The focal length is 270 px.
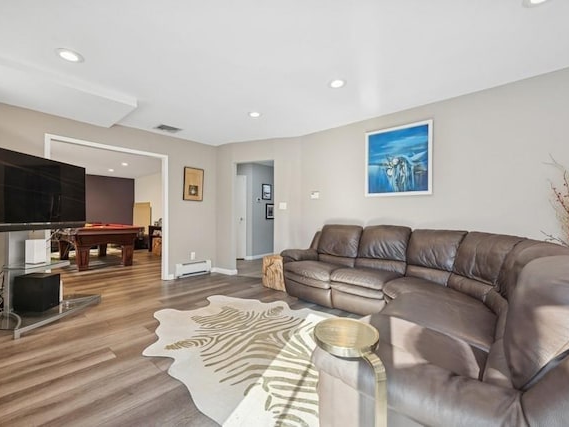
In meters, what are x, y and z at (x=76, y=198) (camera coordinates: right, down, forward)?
(-2.62, -0.19, 3.34)

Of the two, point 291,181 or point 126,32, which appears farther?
point 291,181

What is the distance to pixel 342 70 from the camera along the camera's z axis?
2.46m

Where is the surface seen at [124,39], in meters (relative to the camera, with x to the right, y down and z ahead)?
(-1.21, -1.32, 2.02)

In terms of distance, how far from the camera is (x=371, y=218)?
373cm

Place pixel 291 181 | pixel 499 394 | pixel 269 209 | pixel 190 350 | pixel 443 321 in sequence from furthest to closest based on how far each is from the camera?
pixel 269 209 > pixel 291 181 > pixel 190 350 > pixel 443 321 > pixel 499 394

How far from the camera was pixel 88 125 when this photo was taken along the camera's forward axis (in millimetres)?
3673

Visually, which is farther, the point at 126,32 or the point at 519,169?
the point at 519,169

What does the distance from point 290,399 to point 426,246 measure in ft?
6.84

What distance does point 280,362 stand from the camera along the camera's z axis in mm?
2000

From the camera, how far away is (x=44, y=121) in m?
3.30

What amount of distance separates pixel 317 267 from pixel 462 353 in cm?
202

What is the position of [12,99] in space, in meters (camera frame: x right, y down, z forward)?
(-2.97, -1.24, 2.90)

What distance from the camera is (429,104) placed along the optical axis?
10.5ft

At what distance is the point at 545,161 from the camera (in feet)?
8.17

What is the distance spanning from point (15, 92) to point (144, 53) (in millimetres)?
1689

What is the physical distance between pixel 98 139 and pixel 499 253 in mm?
4869

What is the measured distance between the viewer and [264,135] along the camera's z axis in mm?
4553

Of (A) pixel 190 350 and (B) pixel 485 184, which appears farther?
(B) pixel 485 184

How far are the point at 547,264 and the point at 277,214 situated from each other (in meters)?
3.79

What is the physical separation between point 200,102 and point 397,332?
122 inches

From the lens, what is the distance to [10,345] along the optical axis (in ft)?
7.31

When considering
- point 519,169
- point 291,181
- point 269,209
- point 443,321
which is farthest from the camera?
point 269,209
